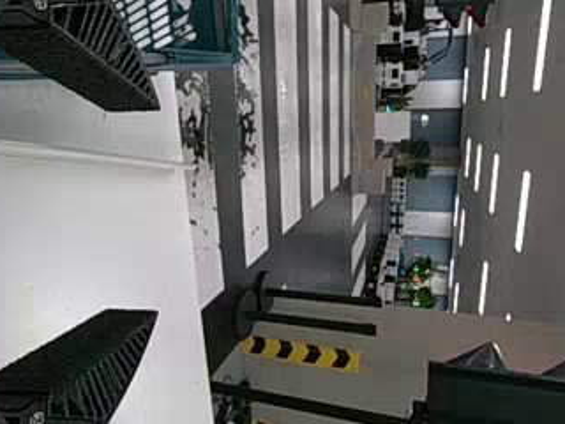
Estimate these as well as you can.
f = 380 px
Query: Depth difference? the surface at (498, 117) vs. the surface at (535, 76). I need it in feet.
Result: ~8 feet
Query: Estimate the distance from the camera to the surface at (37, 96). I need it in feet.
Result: ~1 foot
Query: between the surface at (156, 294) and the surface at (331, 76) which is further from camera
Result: the surface at (331, 76)
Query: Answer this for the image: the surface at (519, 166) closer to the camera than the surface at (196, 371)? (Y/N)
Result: N
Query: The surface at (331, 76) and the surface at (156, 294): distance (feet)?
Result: ~15 feet
